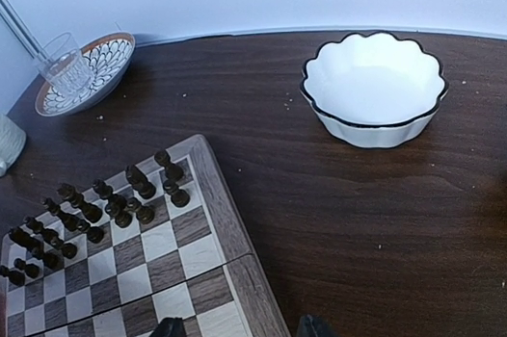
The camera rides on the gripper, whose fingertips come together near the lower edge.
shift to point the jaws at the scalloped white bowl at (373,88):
right 14.1cm, up 2.7cm
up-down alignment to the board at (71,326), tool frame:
down 14.1cm
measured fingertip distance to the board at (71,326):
22.3cm
